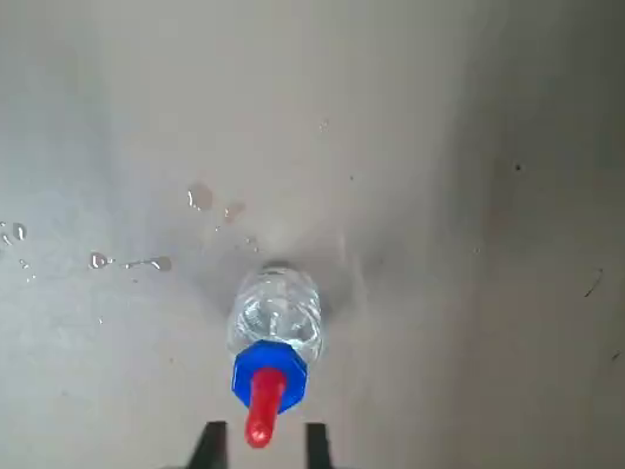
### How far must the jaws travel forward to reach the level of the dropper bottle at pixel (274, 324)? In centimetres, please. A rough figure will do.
8

